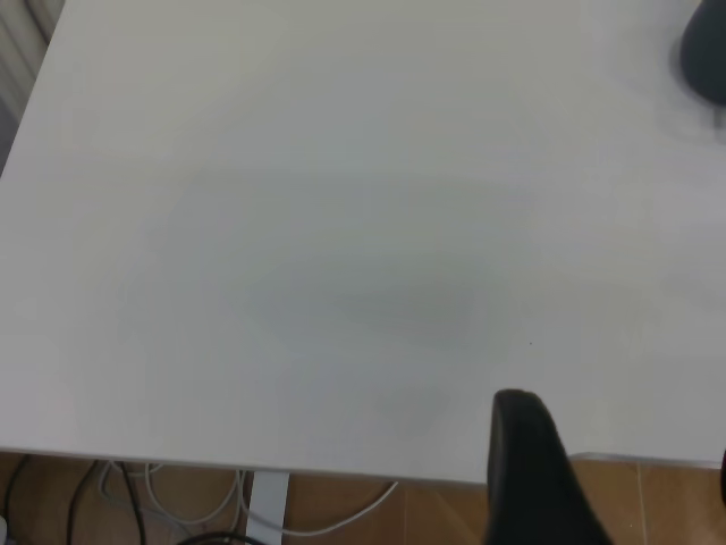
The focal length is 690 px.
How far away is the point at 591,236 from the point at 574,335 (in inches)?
3.22

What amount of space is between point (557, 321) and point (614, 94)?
0.215m

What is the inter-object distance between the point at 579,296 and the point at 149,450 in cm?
31.0

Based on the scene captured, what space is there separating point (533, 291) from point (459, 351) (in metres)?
0.072

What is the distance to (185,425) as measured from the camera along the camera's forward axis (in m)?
0.459

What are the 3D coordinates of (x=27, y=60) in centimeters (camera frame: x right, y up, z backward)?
(-32.3, 20.7, -66.1)

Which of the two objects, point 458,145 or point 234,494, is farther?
point 234,494

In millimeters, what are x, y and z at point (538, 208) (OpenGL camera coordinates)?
(127, 55, -529)

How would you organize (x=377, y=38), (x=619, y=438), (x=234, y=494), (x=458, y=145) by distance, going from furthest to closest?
1. (x=234, y=494)
2. (x=377, y=38)
3. (x=458, y=145)
4. (x=619, y=438)

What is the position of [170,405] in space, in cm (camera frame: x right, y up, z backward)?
(-13.3, -8.3, -46.4)

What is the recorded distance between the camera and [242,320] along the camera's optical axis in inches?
19.30

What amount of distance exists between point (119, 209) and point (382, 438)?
26.5cm

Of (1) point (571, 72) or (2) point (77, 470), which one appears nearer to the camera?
(1) point (571, 72)

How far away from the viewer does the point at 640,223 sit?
0.522m

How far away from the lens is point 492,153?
55.1cm

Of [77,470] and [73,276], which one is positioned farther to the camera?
[77,470]

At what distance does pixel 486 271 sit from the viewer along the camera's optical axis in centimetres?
50.5

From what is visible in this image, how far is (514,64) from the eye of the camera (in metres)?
0.591

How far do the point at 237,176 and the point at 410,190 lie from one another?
13.5 cm

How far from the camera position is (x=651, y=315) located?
48.9cm

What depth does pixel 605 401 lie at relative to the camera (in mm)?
462

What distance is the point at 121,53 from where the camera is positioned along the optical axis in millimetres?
598

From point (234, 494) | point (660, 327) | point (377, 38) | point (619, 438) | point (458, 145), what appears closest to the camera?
point (619, 438)
